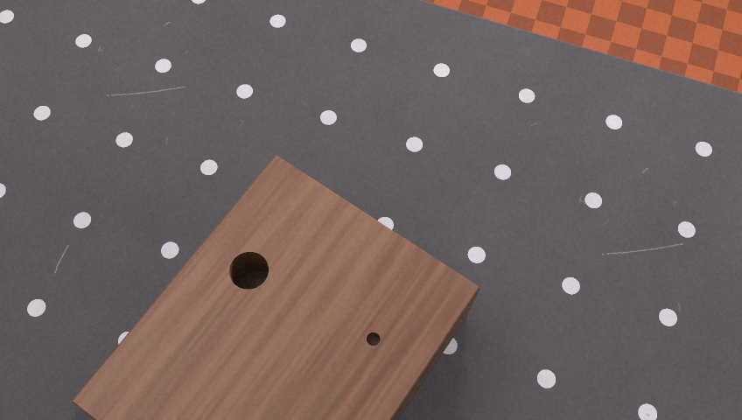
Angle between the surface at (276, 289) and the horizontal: 0 degrees
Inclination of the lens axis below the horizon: 68 degrees
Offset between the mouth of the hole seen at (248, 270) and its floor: 2 centimeters
